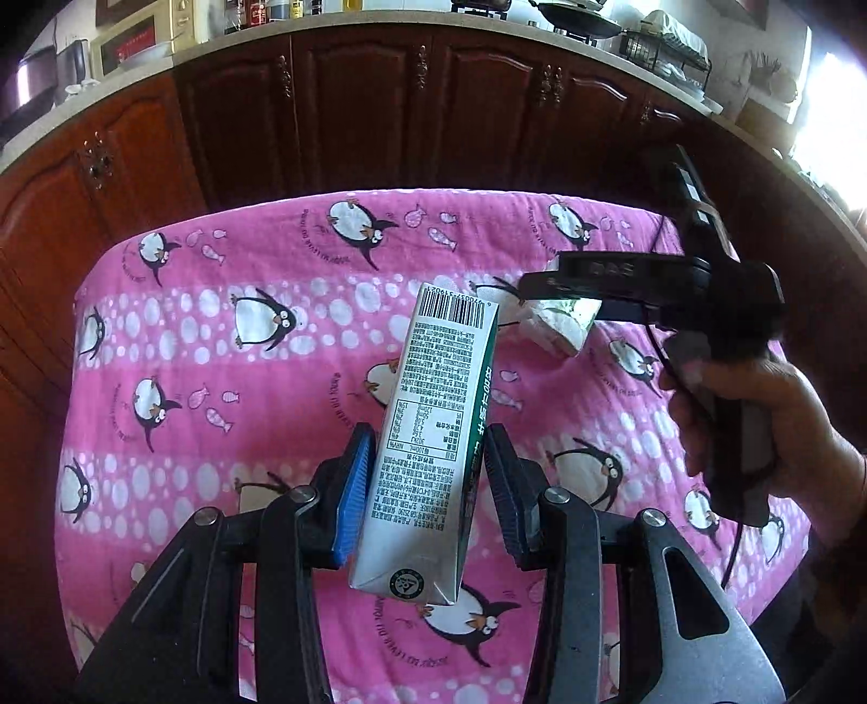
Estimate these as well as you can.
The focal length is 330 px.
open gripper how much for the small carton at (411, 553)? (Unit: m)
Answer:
0.033
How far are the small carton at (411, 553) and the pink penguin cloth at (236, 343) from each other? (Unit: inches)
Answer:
8.0
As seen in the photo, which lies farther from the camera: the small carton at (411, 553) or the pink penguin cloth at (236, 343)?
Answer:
pink penguin cloth
